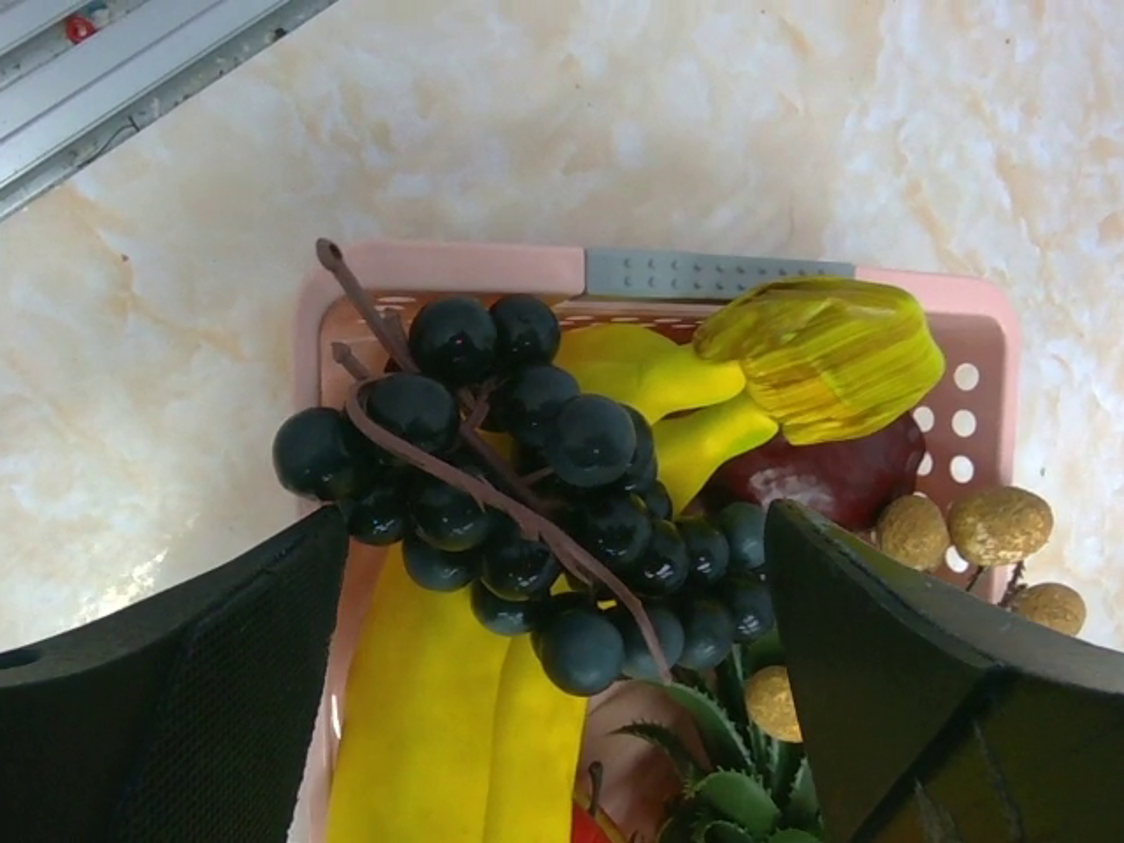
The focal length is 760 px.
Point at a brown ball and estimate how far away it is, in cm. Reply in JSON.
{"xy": [912, 536], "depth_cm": 21.5}
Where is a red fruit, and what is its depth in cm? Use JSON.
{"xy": [845, 478], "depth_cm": 22.1}
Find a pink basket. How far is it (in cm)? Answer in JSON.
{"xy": [410, 273], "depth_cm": 16.1}
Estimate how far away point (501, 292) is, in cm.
16.8
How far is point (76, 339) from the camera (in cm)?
21.1
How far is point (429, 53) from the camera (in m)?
0.24
